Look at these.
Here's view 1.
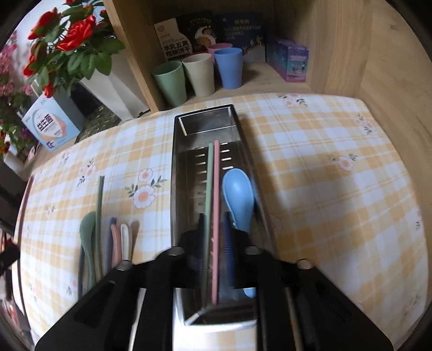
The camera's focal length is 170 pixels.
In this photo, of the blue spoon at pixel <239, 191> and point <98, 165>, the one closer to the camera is the blue spoon at pixel <239, 191>.
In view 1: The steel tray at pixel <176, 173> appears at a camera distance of 19.6 cm.
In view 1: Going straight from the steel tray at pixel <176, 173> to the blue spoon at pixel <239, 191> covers 7.6 cm.
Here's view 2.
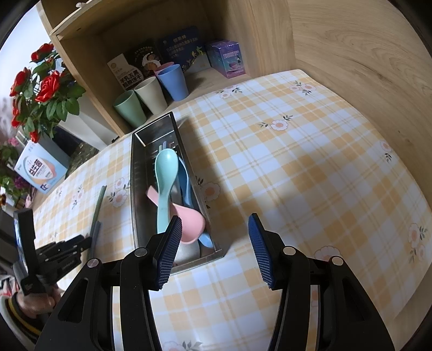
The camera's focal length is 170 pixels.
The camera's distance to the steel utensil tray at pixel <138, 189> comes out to 22.8 cm.
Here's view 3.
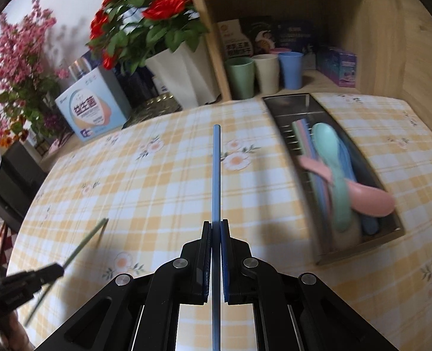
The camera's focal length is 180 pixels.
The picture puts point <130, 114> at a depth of 58.3 cm.
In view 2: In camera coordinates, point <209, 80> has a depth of 50.1 cm.
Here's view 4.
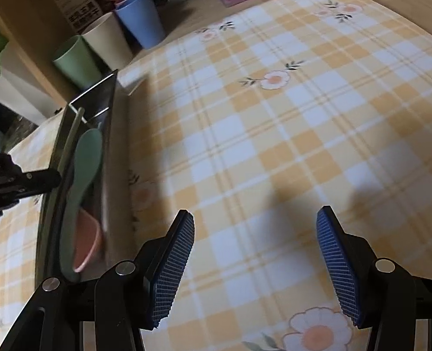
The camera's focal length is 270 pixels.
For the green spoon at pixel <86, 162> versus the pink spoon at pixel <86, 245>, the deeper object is the green spoon.
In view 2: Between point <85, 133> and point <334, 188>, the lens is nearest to point <334, 188>.
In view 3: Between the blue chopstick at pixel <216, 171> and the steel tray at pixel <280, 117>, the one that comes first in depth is the blue chopstick.
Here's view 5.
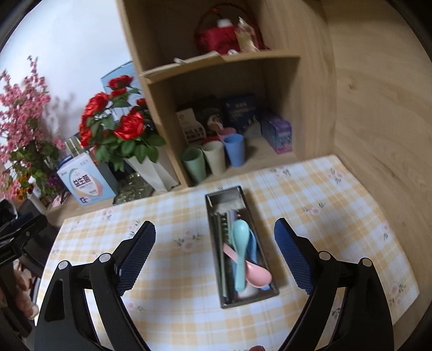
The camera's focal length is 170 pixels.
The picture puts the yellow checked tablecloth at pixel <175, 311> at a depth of 24.5 cm.
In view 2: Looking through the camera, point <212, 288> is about 15.6 cm away.
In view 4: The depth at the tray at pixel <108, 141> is 22.7 cm.
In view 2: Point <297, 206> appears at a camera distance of 18.6 cm.
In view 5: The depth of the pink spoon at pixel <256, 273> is 24.6 cm.
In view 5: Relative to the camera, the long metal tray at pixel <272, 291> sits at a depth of 21.5 cm.
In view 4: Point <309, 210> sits 16.8 cm from the camera.
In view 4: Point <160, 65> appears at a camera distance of 35.6 cm.
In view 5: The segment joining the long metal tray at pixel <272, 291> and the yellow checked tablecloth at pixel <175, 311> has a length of 18.6 cm.
